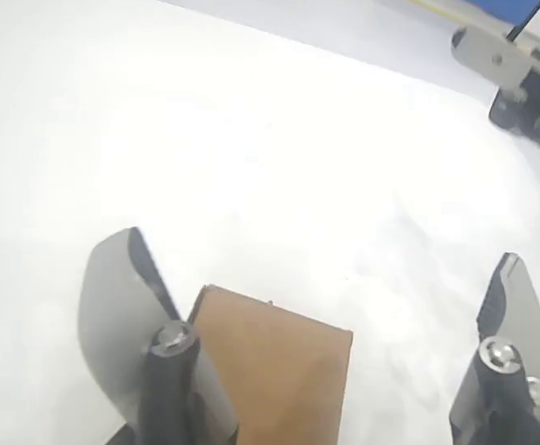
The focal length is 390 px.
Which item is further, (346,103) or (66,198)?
(346,103)

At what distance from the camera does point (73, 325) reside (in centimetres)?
24.8

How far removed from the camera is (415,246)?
38.8 centimetres

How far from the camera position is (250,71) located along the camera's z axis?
471 millimetres

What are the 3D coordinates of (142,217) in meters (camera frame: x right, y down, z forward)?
(-0.092, -0.003, 0.308)

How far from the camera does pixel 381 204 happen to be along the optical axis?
409mm

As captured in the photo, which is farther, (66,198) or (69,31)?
(69,31)

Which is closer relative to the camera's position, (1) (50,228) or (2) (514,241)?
(1) (50,228)

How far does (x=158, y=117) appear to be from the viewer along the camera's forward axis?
0.38 m

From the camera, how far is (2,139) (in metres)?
0.31

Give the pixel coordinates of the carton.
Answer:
(281,379)

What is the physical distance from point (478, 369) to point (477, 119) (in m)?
0.67

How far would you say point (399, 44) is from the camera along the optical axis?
8.032 feet

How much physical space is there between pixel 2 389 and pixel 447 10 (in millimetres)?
3923

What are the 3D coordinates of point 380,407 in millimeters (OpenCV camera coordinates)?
(79, 137, 269)

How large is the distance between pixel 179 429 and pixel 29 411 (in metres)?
0.18

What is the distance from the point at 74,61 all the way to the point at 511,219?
525 millimetres

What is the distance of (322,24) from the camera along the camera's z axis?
7.194 feet
